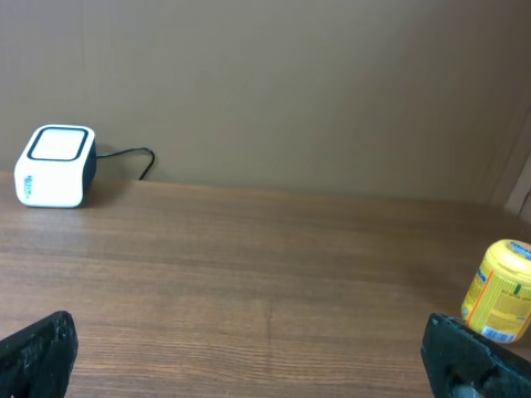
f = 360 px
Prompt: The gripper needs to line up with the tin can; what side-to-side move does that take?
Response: 9.3 in to the right to line up with the tin can.

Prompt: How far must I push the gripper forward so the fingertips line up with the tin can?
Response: I'd say 7.5 in.

